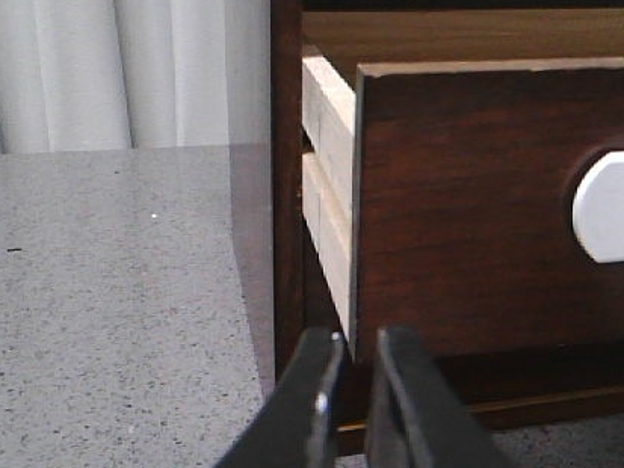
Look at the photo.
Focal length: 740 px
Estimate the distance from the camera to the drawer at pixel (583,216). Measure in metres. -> About 0.18 meters.
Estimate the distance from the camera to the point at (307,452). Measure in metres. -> About 0.08 meters.
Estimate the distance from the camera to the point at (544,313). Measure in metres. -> About 0.19 meters.
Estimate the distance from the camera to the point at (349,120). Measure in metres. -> About 0.19 meters.
